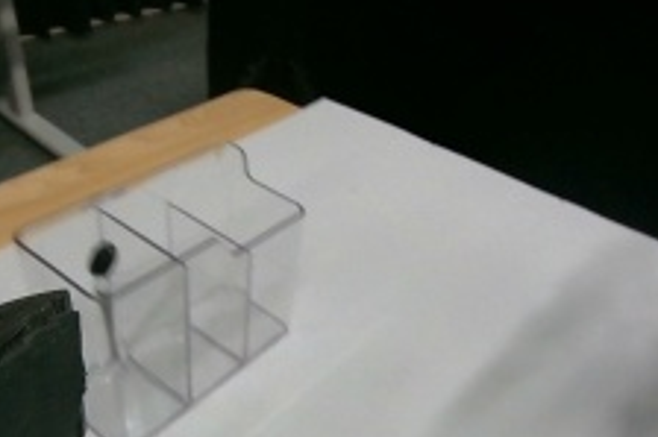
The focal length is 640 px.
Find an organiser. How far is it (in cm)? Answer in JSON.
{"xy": [192, 280], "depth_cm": 27.7}
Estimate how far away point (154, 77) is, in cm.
211.3
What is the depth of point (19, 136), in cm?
174.0
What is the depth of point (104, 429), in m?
0.31
